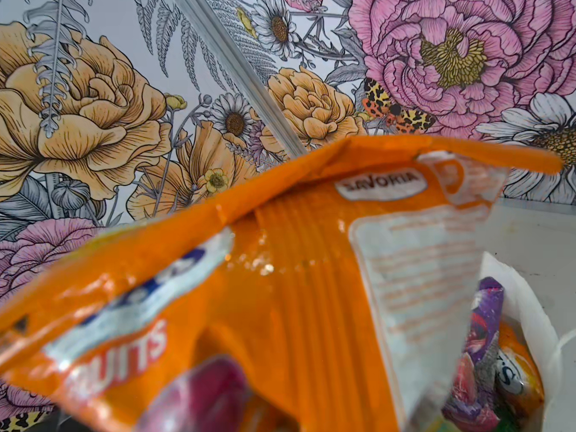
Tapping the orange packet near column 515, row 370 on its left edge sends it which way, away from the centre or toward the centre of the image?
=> away from the centre
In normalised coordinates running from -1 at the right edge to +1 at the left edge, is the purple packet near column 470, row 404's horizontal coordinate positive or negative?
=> negative
